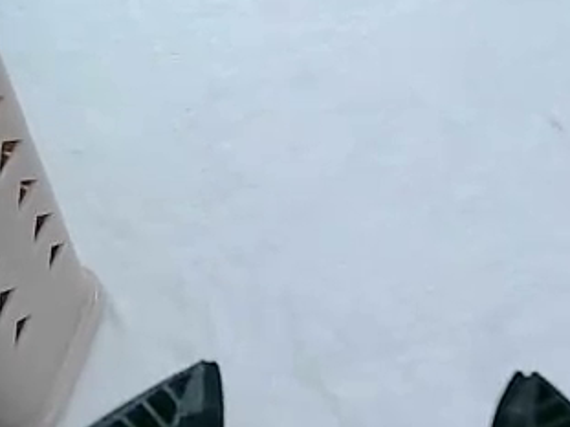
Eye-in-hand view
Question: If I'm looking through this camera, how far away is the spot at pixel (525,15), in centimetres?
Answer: 39.3

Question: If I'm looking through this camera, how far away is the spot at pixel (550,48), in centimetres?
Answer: 37.8

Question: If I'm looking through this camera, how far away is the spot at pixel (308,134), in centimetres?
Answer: 35.2

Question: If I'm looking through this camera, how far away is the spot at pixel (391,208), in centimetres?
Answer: 32.7

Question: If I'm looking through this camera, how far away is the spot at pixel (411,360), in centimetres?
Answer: 28.6

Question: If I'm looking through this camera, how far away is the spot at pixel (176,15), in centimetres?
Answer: 40.0

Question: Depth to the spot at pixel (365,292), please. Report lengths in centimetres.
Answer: 30.3

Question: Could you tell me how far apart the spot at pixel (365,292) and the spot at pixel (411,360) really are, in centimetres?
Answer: 3.2

